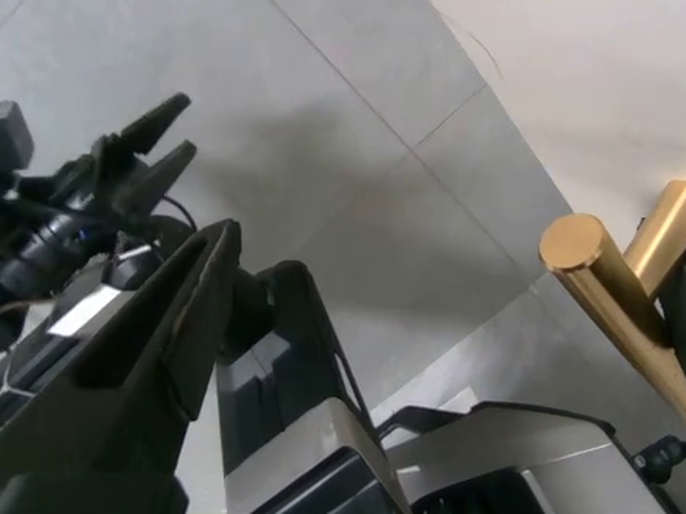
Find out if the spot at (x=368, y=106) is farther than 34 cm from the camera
Yes.
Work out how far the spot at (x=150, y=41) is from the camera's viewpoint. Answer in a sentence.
The depth of the spot at (x=150, y=41) is 51.5 cm.
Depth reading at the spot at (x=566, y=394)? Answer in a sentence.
From the lens, the spot at (x=566, y=394) is about 78.0 cm away.
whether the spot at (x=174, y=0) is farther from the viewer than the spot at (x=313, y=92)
No.
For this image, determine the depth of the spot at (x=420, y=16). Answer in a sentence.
Relative to the camera, the spot at (x=420, y=16) sits at a depth of 51.4 cm.
